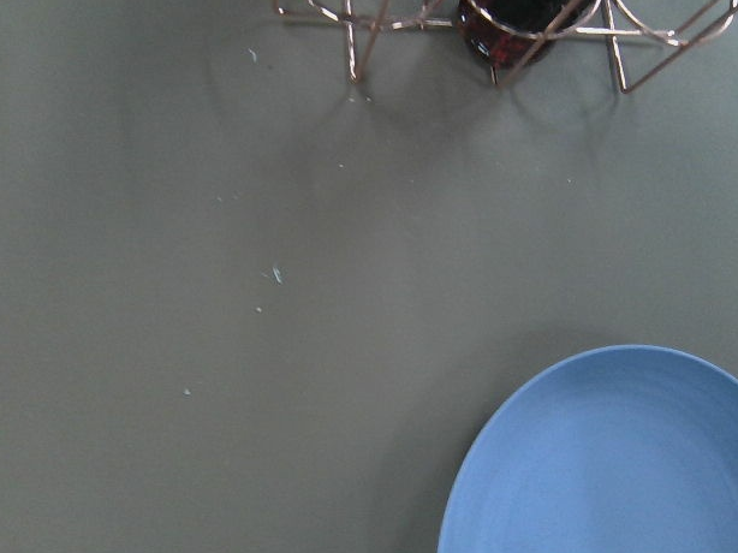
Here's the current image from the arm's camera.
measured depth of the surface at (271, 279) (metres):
0.292
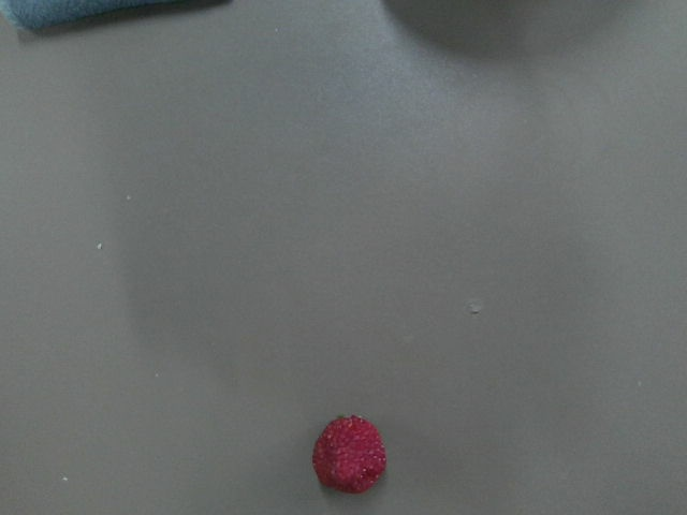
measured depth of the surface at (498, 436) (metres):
0.225
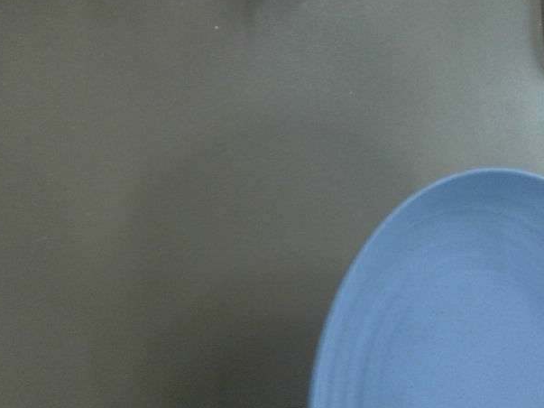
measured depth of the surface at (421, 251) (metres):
0.198
